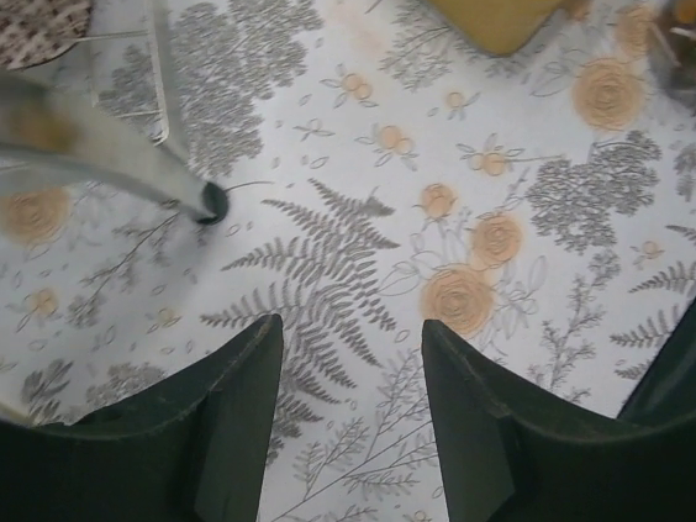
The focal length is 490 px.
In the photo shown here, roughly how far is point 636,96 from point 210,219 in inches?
9.84

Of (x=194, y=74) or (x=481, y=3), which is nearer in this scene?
(x=481, y=3)

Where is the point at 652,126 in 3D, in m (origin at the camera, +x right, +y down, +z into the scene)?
(0.175, -0.077, 0.274)

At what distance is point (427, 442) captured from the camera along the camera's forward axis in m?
0.266

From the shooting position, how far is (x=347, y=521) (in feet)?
0.864

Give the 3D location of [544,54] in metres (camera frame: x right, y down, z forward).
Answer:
(0.112, -0.117, 0.273)

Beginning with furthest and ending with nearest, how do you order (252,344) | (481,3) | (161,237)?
1. (161,237)
2. (481,3)
3. (252,344)

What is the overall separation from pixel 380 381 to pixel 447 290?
6.2cm

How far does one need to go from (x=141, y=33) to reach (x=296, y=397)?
0.217 m

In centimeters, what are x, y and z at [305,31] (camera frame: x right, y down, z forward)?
(-2.3, -12.7, 26.9)

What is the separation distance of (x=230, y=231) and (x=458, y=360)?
0.187 m

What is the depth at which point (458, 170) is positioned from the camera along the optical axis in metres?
0.270

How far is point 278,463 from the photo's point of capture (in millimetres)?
263

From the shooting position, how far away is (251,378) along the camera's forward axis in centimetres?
10.9

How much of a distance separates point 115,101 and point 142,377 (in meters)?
0.150

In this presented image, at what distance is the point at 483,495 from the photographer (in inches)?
3.22

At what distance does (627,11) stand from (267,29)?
0.675 feet

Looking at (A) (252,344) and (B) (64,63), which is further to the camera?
(B) (64,63)

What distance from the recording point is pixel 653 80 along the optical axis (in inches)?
10.80

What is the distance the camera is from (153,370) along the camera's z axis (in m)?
0.262

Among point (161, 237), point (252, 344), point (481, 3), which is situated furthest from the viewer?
point (161, 237)

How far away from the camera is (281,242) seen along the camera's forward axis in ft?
0.871

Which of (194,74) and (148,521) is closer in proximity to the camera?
(148,521)
